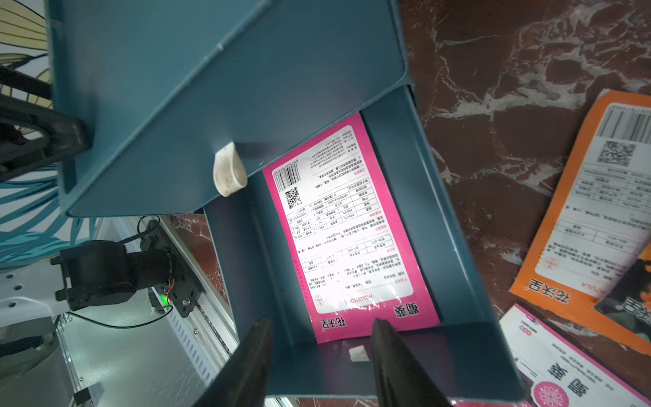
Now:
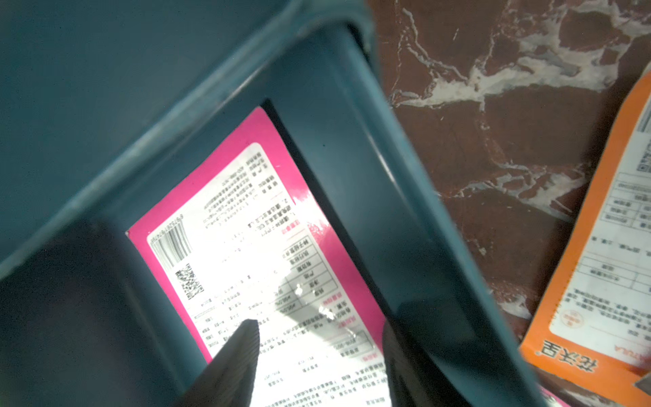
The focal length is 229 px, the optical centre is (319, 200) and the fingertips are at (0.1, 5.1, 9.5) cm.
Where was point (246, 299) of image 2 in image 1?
[326, 209]
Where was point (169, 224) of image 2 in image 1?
[288, 164]
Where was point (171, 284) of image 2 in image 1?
[280, 198]
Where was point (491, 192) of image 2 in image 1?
[496, 176]
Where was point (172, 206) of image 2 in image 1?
[293, 154]
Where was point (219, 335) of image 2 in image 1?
[303, 231]
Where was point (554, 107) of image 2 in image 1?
[542, 119]
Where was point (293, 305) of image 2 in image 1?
[352, 215]
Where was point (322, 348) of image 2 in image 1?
[364, 242]
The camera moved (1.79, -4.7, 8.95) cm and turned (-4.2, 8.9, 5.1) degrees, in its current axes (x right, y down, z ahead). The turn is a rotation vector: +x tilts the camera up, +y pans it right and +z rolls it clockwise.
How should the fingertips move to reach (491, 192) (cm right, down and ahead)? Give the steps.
Same point in image 1: (496, 176)
Lens distortion: small
With the camera's turn undone = (496, 176) rotated by (4.2, -8.9, -5.1) degrees = (443, 149)
Parallax in x = 443 - 491 = -48 px
Pixels from centre = 443 - 319 = 124 px
Depth = (focal length * move right - pixels from centre * move ahead) / parallax = (229 * 1.79 - 124 * 8.95) / (-48) = (409.91 - 1109.8) / (-48) = -699.89 / (-48) = 14.6 cm
Right of the camera = (x - centre x) * depth / focal length = (491 - 319) * 14.6 / 229 = 11.0 cm
Down from the camera = (y - centre y) * depth / focal length = (192 - 200) * 14.6 / 229 = -0.5 cm
From the fingertips = (right, down, depth) - fingertips = (11.0, -0.5, 14.6) - (0.1, 5.1, 9.5) = (10.9, -5.6, 5.1) cm
Would closing now pinch that exact spot? no
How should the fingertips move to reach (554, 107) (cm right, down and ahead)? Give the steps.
Same point in image 1: (542, 119)
Lens distortion: small
With the camera's turn undone = (542, 119) rotated by (4.2, -8.9, -5.1) degrees = (479, 94)
Parallax in x = 479 - 554 = -75 px
Pixels from centre = 479 - 319 = 160 px
Depth = (focal length * move right - pixels from centre * move ahead) / parallax = (229 * 1.79 - 160 * 8.95) / (-75) = (409.91 - 1432) / (-75) = -1022.09 / (-75) = 13.6 cm
Right of the camera ~ 14.0 cm
Down from the camera ~ -5.2 cm
From the fingertips = (right, down, depth) - fingertips = (14.0, -5.2, 13.6) - (0.1, 5.1, 9.5) = (13.9, -10.3, 4.1) cm
Would closing now pinch that exact spot? no
